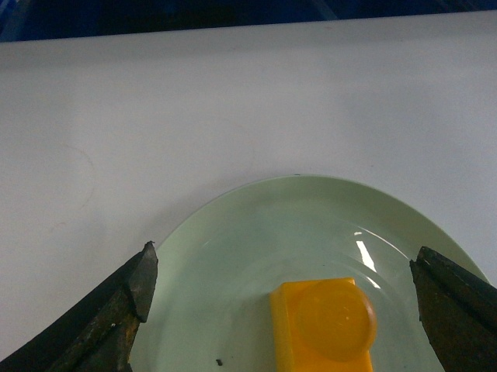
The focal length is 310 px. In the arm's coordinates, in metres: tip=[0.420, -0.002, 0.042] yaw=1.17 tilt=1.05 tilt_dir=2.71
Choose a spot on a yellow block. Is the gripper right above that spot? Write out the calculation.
Yellow block: pixel (323, 325)
Spot straight below the gripper: (267, 299)
Gap right in the picture ≈ 0.015 m
Gap up in the picture ≈ -0.018 m
Picture right, in the arm's axes = (cos(yaw), sin(yaw)) = (cos(1.17), sin(1.17)) = (0.390, 0.921)
Picture up, in the arm's axes = (-sin(yaw), cos(yaw)) = (-0.921, 0.390)
Move = gap right × picture right + gap up × picture up = 0.015 × (0.390, 0.921) + (-0.018) × (-0.921, 0.390) = (0.022, 0.007) m
Target = tip + move = (0.420, -0.002) + (0.022, 0.007) = (0.442, 0.005) m
Length of the move = √(0.022² + 0.007²) = 0.023 m
Lined up (within 0.02 m)? 0.023 ≥ 0.02, so no
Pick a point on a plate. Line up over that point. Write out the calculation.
Plate: pixel (225, 249)
Spot straight below the gripper: (267, 299)
Gap right in the picture ≈ -0.021 m
Gap up in the picture ≈ 0.026 m
Picture right, in the arm's axes = (cos(yaw), sin(yaw)) = (cos(1.17), sin(1.17)) = (0.390, 0.921)
Picture up, in the arm's axes = (-sin(yaw), cos(yaw)) = (-0.921, 0.390)
Move = gap right × picture right + gap up × picture up = -0.021 × (0.390, 0.921) + 0.026 × (-0.921, 0.390) = (-0.032, -0.009) m
Target = tip + move = (0.420, -0.002) + (-0.032, -0.009) = (0.388, -0.011) m
Length of the move = √((-0.032)² + (-0.009)²) = 0.033 m
Lined up before the move (within 0.02 m)? 0.033 ≥ 0.02, so no
